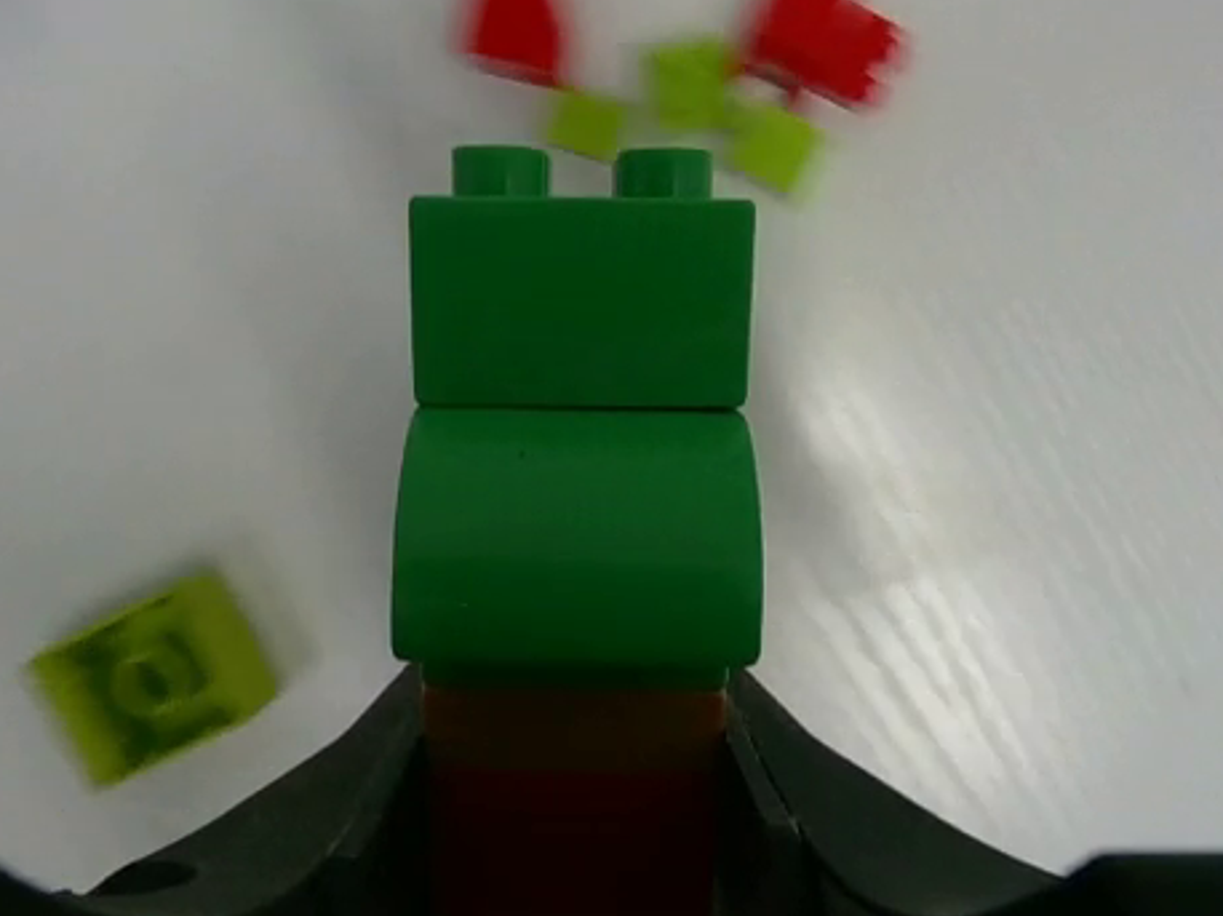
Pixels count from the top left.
length (the green end brick located at (174, 671)) - 2 in.
measured depth of the green lego located at (773, 150) - 8 in.
the green end brick located at (174, 671) observed depth - 9 in.
